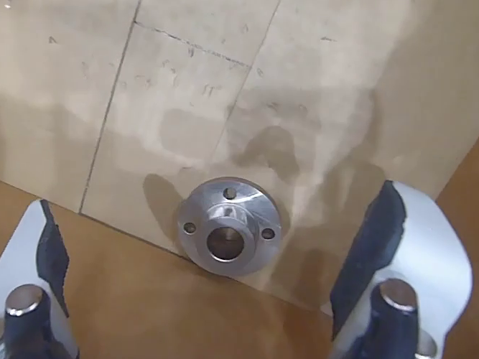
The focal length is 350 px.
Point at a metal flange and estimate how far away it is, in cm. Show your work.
Location: (230, 230)
Opposite edges: (177, 226), (281, 226)
Apparent size = 281 − 177 = 104 px
Actual size ≈ 5.6 cm
Distance = focal length × actual size / apparent size = 350 × 5.6 / 104 = 18.8 cm
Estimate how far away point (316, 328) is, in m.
0.193
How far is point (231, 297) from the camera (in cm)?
19.4
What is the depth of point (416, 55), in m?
0.153
